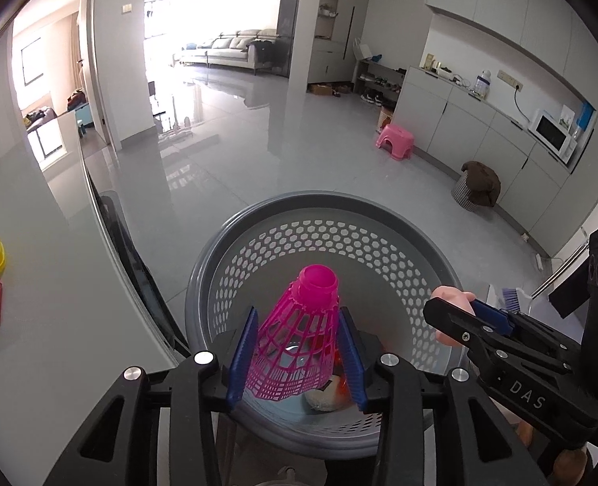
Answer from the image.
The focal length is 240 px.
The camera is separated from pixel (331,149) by 1.8 meters.
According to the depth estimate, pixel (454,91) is 1.4 meters from the camera.
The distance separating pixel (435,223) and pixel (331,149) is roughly 1.0 meters.
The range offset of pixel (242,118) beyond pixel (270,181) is 0.6 meters.
